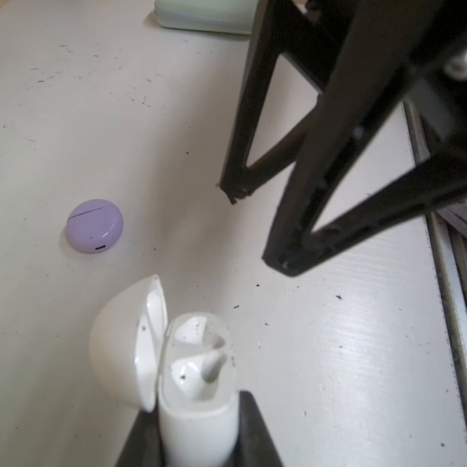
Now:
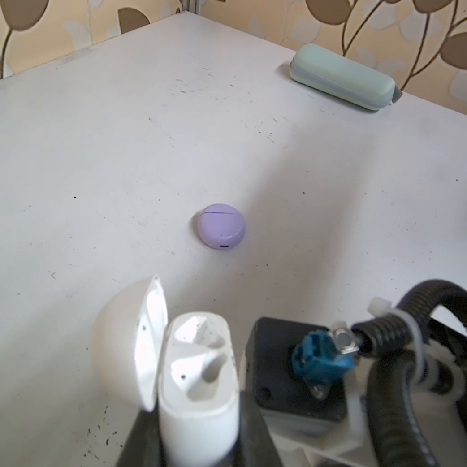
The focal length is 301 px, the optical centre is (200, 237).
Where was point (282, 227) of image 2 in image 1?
[167, 199]
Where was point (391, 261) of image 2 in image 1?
hidden
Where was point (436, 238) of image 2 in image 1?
hidden
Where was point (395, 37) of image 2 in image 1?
out of view
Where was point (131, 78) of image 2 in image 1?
out of view
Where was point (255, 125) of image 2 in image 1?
[127, 93]
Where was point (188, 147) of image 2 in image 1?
[53, 145]
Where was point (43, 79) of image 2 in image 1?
out of view
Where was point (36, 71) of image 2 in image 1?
out of view
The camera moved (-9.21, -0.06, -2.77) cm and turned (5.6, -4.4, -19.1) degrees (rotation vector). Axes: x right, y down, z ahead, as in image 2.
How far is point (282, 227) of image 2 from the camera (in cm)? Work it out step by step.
Match in image 1: (167, 199)
Lens distortion: small
With the camera's turn undone = (167, 199) rotated by (-5.6, 4.4, 19.1) degrees = (199, 223)
Disparity in x = 199 - 282 = -83 px
Pixels from centre = 199 - 200 = -1 px
Depth = (focal length · move right - pixels from centre · move ahead) / disparity = (301 · (-9.21) - (-1) · (-2.77)) / (-83) = (-2772.21 - 2.77) / (-83) = -2774.98 / (-83) = 33.4 cm
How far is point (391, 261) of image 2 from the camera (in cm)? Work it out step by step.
Match in image 1: hidden, so can't triangulate
Depth by eye ≈ 32.0 cm
